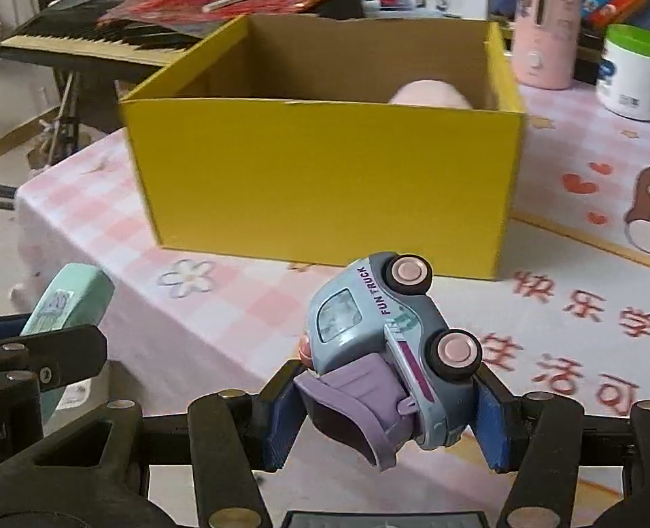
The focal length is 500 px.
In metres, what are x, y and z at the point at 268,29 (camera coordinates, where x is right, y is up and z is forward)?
(-0.059, 0.224, 0.450)

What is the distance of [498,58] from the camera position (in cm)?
34.0

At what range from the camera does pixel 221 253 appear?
356 millimetres

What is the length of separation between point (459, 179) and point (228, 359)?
0.169m

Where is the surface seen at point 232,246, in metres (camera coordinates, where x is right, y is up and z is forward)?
(-0.065, 0.012, 0.350)

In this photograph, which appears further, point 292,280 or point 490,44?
point 490,44

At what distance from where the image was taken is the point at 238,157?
0.299 m

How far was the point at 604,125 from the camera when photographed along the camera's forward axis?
50.0cm

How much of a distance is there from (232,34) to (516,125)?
0.948ft

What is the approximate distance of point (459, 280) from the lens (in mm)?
325

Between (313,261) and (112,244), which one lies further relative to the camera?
(112,244)

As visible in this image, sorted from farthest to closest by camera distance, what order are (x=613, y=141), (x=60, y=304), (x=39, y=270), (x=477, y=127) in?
(x=39, y=270), (x=613, y=141), (x=477, y=127), (x=60, y=304)

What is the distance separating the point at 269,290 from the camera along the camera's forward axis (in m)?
0.330

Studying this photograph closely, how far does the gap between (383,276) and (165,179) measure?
0.759ft

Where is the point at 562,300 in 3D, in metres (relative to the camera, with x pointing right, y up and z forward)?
(0.154, -0.024, 0.306)

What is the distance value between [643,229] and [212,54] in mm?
388

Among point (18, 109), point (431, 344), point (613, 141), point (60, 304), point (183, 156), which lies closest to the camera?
point (431, 344)

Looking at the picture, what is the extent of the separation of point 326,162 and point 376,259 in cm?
15.8

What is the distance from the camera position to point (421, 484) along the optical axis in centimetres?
23.2

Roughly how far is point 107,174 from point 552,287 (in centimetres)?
40.6

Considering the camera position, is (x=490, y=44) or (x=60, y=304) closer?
(x=60, y=304)

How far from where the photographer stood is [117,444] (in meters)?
0.075

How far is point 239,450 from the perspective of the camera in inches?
3.08
